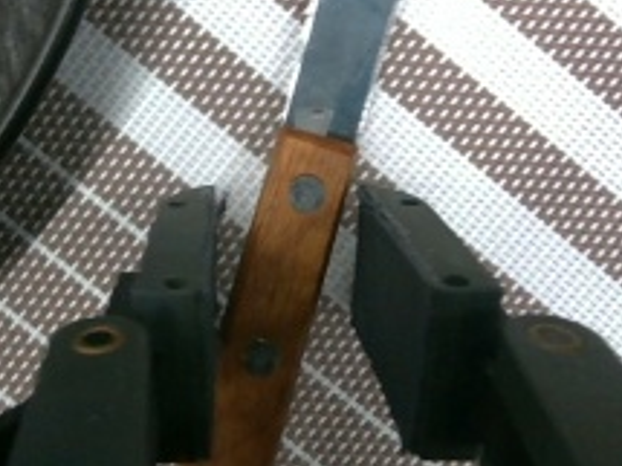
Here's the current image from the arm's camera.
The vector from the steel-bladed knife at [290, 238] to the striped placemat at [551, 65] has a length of 6.0 cm.
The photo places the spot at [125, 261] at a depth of 11.2 cm.
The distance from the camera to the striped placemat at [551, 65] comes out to 11.5 cm.
